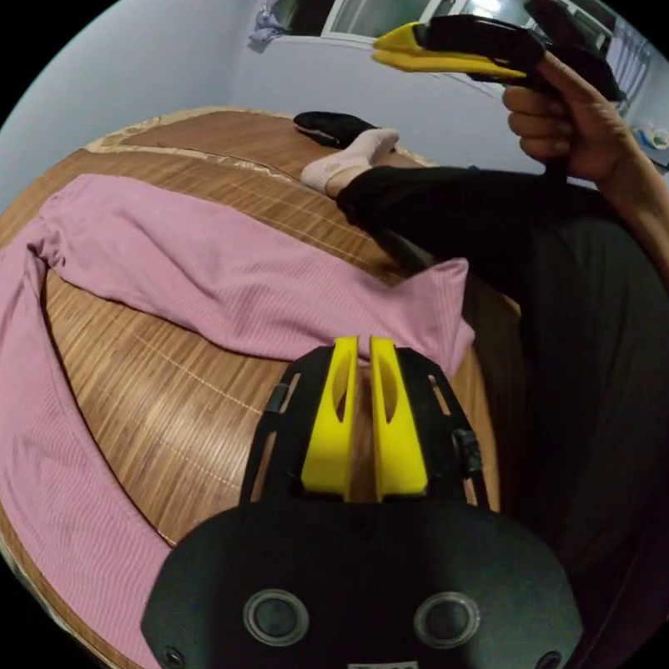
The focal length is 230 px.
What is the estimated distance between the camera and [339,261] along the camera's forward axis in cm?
30.0

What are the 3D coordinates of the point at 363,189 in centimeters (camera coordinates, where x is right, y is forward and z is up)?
(4.2, 34.8, 24.1)

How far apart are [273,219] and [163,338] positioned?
241mm

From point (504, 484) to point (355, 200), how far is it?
0.474 m

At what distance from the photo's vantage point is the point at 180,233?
0.260 m

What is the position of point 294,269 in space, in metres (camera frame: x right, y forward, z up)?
(-0.049, 0.273, 0.076)

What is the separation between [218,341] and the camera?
21.2 centimetres

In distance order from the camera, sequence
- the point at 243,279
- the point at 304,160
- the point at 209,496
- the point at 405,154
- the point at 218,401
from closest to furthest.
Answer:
the point at 209,496 → the point at 218,401 → the point at 243,279 → the point at 304,160 → the point at 405,154

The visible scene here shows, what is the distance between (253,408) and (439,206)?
329 millimetres

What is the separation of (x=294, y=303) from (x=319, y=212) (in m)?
0.233

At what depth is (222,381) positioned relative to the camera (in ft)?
0.646

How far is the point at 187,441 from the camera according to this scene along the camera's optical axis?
0.162 metres

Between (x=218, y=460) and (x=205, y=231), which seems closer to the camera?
(x=218, y=460)

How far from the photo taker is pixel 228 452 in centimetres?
16.6

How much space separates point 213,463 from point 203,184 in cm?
46.9

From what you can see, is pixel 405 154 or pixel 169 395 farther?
pixel 405 154

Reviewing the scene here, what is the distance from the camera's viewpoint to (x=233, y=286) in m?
0.238

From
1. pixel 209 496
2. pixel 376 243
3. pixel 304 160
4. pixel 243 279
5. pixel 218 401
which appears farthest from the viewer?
pixel 304 160

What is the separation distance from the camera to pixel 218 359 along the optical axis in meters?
0.207

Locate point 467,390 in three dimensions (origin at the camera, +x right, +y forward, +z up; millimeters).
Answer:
(165, 258, -70)

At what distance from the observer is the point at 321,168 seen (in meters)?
0.417

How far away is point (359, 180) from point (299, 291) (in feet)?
0.805

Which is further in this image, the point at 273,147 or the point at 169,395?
the point at 273,147
